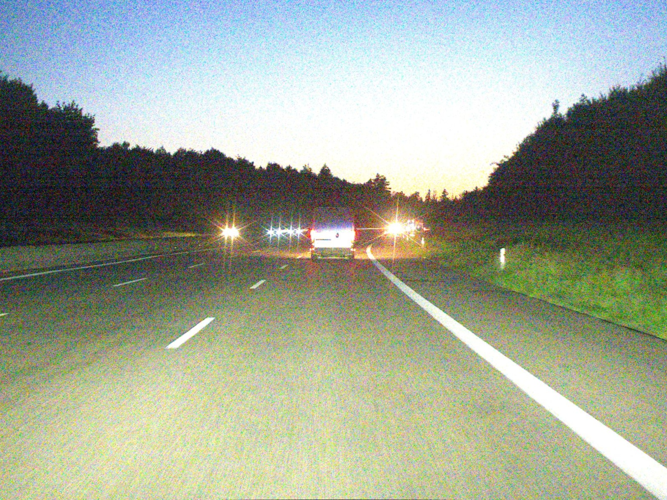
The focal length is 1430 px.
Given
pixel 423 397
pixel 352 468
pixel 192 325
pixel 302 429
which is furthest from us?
pixel 192 325

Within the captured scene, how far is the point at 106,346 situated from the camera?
1754 cm

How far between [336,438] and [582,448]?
1.74 metres

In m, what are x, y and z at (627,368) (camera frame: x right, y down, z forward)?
(3.26, 1.30, 15.84)

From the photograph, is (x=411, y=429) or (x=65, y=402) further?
(x=65, y=402)

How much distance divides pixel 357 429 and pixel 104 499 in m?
3.22

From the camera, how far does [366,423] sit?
36.5 ft

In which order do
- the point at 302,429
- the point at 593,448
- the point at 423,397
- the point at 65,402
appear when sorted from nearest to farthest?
the point at 593,448, the point at 302,429, the point at 65,402, the point at 423,397

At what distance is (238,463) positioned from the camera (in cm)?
924

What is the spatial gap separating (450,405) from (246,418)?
77.7 inches

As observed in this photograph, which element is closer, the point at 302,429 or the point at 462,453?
the point at 462,453

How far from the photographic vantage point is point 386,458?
943cm

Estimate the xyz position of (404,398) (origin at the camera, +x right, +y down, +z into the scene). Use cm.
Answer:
(64, 131, 1270)

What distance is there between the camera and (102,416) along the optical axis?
11279mm

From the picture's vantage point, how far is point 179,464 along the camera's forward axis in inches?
356

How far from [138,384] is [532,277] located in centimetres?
2538

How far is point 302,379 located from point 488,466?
206 inches

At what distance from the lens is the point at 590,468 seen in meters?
9.16

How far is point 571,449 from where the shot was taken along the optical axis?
9941 millimetres

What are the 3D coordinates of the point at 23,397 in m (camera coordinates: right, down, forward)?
(-2.69, 1.27, 12.39)

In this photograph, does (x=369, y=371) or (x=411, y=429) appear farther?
(x=369, y=371)

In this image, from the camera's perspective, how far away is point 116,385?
44.0ft

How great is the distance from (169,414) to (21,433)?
154 cm
